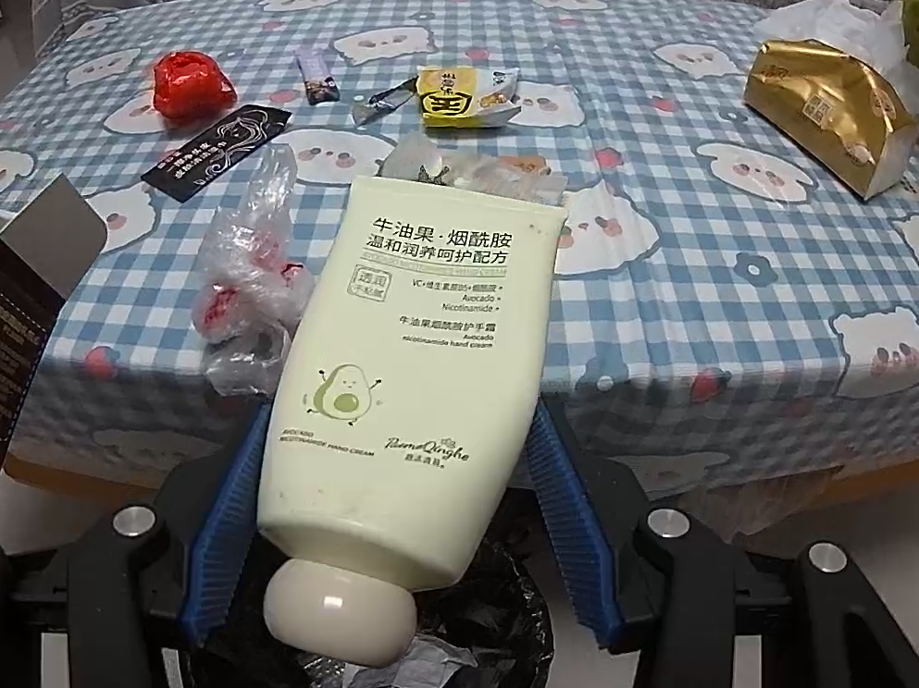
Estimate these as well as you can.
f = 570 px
How far away from the viewer does the checked tablecloth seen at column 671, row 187 sit (m)? Answer in a sentence.
As far as I can tell, the checked tablecloth is 0.376 m from the camera.
How far away from the viewer does the pale hand-cream tube sit (m)? Answer in a sentence.
As far as I can tell, the pale hand-cream tube is 0.122 m from the camera.
How far away from the viewer does the gold tissue pack seen at column 829, row 113 sit (m)? Answer in a sentence.
As far as I can tell, the gold tissue pack seen at column 829, row 113 is 0.373 m from the camera.
How far away from the viewer does the red crumpled bag sit (m)? Answer in a sentence.
As far as I can tell, the red crumpled bag is 0.424 m from the camera.
How far away from the viewer does the purple wrapper sit (m)? Answer in a sentence.
As far as I can tell, the purple wrapper is 0.483 m from the camera.
How far away from the viewer does the yellow snack pack seen at column 462, row 95 sit (m)? Answer in a sentence.
As far as I can tell, the yellow snack pack seen at column 462, row 95 is 0.442 m from the camera.
Give your best guess for how wide the pale hand-cream tube is. Give it in m. Answer in a sentence.
The pale hand-cream tube is roughly 0.053 m across.
What's the distance from my viewpoint to the black packet (m)? Answer in a sentence.
The estimated depth of the black packet from the camera is 0.421 m.
